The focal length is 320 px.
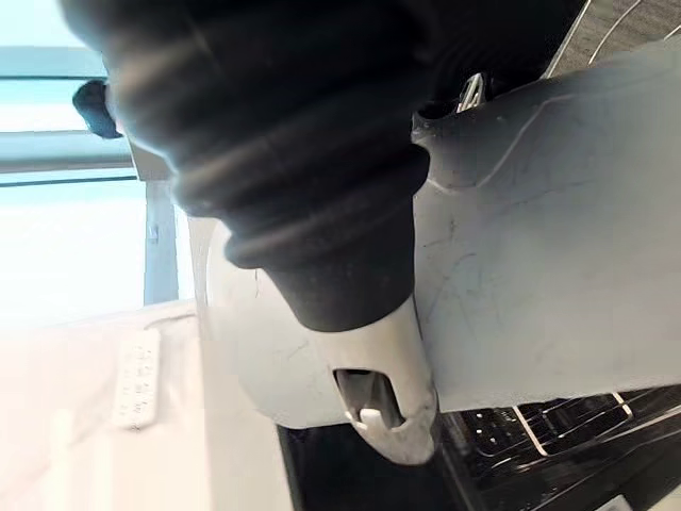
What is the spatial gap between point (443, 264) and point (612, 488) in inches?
14.35

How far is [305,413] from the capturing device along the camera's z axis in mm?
94

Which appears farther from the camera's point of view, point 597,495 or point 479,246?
point 597,495

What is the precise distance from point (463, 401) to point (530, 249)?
0.041 m

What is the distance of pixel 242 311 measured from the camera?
88mm

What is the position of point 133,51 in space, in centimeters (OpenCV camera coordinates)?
(-2.7, -2.9, 4.2)

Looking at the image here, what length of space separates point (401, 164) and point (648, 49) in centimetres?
6.7

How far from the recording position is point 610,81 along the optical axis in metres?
0.070

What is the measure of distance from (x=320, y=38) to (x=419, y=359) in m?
0.062

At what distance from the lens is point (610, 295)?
0.074 meters

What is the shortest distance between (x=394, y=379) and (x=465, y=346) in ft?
0.068

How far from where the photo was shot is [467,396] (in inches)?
3.17

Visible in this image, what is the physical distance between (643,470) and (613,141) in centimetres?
35.2

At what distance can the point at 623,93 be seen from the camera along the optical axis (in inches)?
2.75

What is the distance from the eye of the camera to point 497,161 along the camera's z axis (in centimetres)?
7.4

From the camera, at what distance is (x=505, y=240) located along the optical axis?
7.5 cm

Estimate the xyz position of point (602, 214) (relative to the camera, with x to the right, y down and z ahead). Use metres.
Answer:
(0.060, -0.012, 0.072)

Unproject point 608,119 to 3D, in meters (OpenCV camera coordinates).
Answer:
(0.061, -0.033, 0.071)

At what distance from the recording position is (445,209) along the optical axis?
7.4 centimetres

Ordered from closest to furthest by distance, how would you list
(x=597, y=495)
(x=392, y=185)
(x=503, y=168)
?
1. (x=392, y=185)
2. (x=503, y=168)
3. (x=597, y=495)

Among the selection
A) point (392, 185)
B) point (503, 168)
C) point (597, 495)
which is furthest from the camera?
point (597, 495)

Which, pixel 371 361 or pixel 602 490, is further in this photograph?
pixel 602 490

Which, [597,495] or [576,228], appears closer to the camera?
[576,228]
